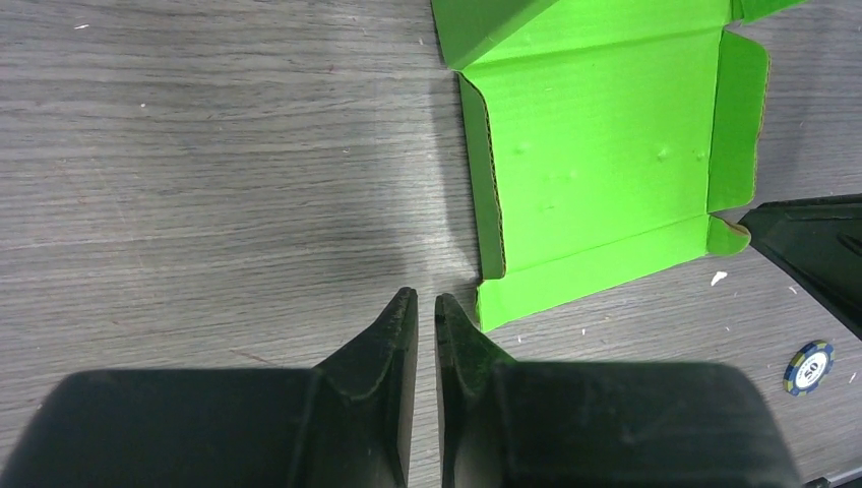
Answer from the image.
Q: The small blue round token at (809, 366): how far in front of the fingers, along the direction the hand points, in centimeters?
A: 3.8
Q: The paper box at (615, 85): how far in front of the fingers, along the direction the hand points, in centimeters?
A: 7.2
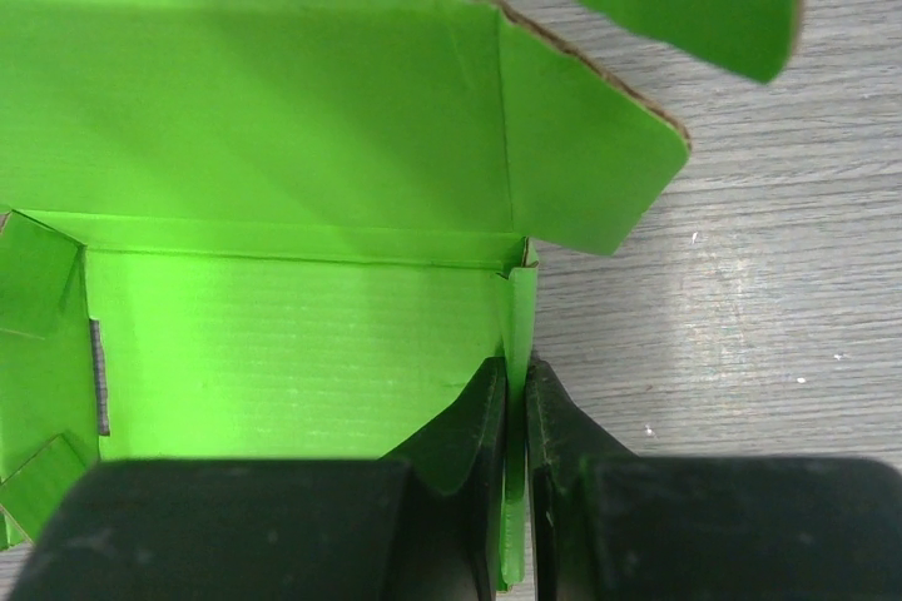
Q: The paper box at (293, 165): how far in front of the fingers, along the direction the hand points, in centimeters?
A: 0.5
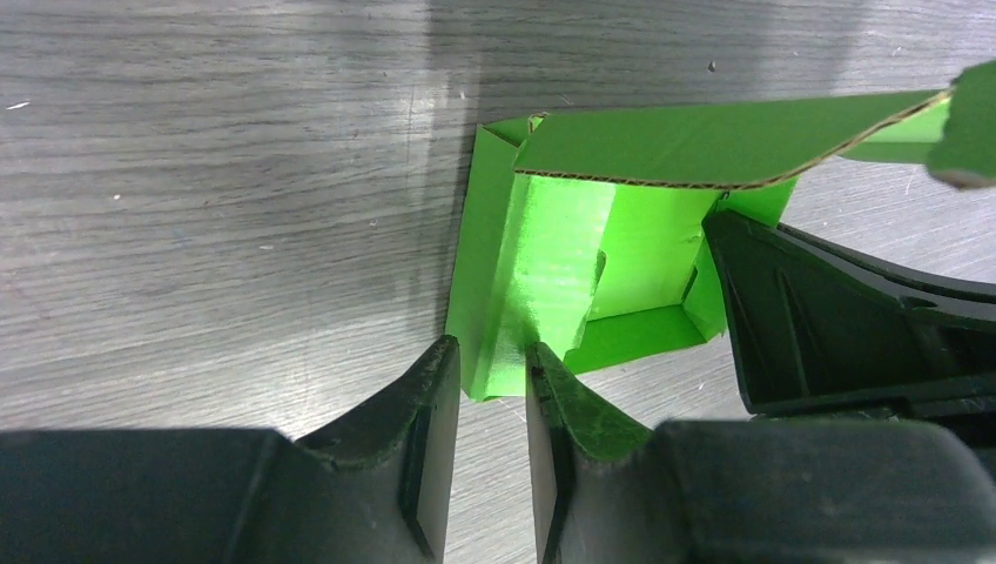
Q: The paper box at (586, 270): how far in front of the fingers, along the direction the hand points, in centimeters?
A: 1.4
